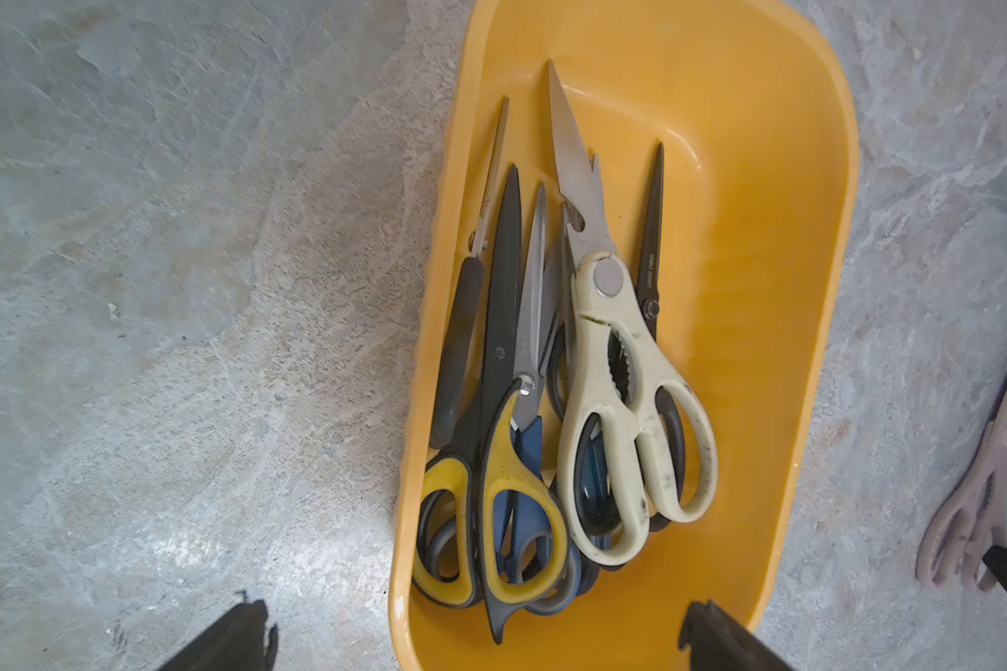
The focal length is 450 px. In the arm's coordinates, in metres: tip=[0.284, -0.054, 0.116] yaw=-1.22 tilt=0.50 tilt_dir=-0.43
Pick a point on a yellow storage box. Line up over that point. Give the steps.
Yellow storage box: pixel (826, 154)
Spot straight below the gripper: (393, 465)
Error right in the picture ≈ 0.156 m
Error up in the picture ≈ 0.116 m
Picture right, in the arm's axes = (cos(yaw), sin(yaw)) = (cos(-1.22), sin(-1.22)) = (0.344, -0.939)
Picture up, in the arm's axes = (-sin(yaw), cos(yaw)) = (0.939, 0.344)
Move = error right × picture right + error up × picture up = 0.156 × (0.344, -0.939) + 0.116 × (0.939, 0.344) = (0.163, -0.107) m
Target = tip + move = (0.284, -0.054) + (0.163, -0.107) = (0.447, -0.161) m
Distance to move = √(0.163² + (-0.107)²) = 0.195 m
Lined up before the move (within 0.02 m)? 0.195 ≥ 0.02, so no
